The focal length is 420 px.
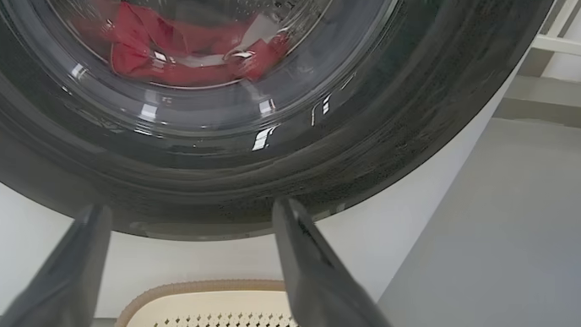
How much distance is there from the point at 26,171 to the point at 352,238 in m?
0.332

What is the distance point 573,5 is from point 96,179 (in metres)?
1.311

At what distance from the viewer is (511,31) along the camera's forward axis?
12.12 inches

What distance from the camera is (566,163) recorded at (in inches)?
45.20

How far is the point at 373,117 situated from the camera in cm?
33.2

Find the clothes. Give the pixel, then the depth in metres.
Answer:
(171,45), 0.356 metres

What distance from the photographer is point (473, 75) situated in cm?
32.3

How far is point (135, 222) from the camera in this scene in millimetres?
336

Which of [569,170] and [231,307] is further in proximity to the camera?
[569,170]

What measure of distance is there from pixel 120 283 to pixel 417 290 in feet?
1.457

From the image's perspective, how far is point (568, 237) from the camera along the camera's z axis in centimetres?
89.5

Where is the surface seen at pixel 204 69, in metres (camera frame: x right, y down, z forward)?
(-0.078, -0.086, 0.370)

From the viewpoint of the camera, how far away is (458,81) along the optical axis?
1.061 ft

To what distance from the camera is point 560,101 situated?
51.16 inches

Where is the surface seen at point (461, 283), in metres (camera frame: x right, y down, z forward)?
(0.258, 0.185, 0.713)

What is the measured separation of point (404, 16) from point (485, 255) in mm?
598

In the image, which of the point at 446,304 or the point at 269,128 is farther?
the point at 446,304

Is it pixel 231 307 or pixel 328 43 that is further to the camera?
pixel 231 307
